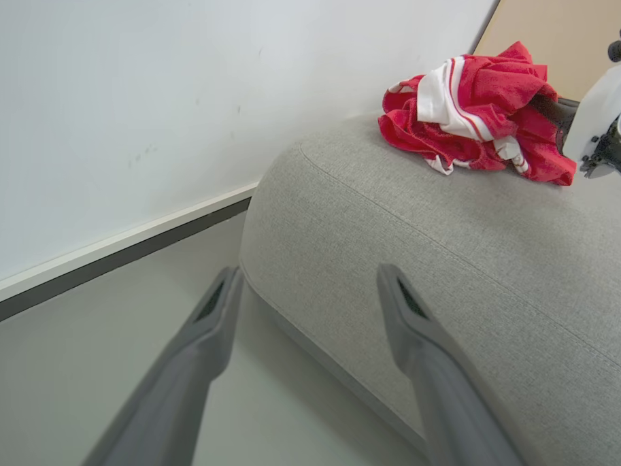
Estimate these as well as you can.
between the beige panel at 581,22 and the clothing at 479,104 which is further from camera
the beige panel
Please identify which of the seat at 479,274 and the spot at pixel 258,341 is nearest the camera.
the seat at 479,274
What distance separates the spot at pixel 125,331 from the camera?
about 51.0 centimetres
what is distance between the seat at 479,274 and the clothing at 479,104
about 19.4 centimetres
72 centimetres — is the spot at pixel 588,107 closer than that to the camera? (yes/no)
yes
